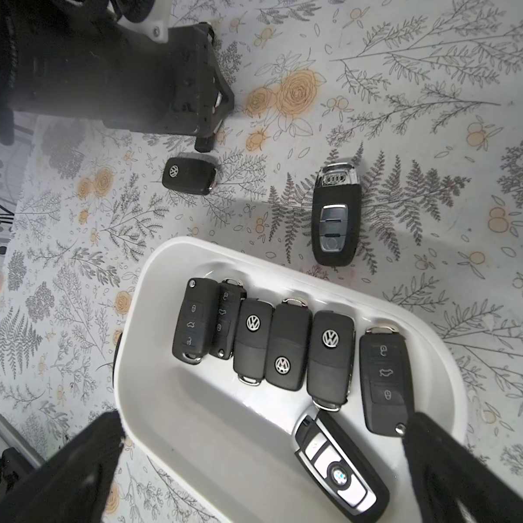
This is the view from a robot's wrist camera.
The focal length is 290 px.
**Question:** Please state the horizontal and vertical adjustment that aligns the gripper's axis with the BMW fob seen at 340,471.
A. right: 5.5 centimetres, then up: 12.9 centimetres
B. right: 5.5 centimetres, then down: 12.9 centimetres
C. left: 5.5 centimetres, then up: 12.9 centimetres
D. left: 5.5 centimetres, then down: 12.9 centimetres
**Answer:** B

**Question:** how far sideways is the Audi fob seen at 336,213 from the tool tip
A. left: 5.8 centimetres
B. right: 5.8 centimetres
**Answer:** B

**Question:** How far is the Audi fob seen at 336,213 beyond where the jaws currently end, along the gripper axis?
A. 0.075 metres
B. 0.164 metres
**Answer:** B

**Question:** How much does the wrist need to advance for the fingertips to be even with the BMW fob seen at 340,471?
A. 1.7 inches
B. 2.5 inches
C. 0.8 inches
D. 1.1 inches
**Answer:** B

